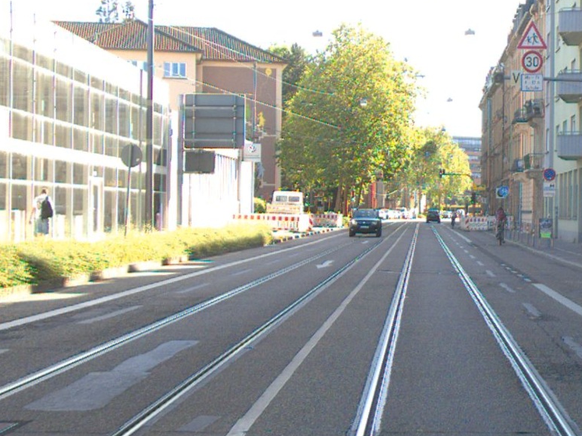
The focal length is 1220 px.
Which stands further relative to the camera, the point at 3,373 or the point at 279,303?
the point at 279,303

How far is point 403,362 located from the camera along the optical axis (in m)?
12.6

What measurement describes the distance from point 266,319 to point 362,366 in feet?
16.6

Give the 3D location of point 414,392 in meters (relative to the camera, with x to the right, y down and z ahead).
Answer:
(1.05, 1.43, 10.40)

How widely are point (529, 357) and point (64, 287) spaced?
13.6 m

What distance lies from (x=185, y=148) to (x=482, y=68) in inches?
1044

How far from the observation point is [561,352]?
13.2 metres

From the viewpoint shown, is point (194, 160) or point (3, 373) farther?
point (194, 160)

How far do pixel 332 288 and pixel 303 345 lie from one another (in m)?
10.2

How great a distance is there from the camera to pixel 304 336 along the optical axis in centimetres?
1473

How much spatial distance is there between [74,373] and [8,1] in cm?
2695

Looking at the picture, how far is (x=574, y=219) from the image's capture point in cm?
6053

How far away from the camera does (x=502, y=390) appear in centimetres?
1050

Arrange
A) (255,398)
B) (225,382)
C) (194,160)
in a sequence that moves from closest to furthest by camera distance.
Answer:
(255,398) < (225,382) < (194,160)

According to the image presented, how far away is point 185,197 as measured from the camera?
6133cm

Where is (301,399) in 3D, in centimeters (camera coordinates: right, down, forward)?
(9, 139, 986)

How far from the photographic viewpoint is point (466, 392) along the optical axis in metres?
10.3

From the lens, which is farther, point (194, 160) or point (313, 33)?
point (194, 160)

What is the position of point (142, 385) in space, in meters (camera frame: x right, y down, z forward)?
(-1.25, 1.36, 10.70)

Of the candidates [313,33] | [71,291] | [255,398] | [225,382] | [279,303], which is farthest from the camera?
[313,33]

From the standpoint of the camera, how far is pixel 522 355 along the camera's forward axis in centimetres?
1313

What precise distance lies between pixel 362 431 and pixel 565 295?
1516 cm

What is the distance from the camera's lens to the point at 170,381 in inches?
433
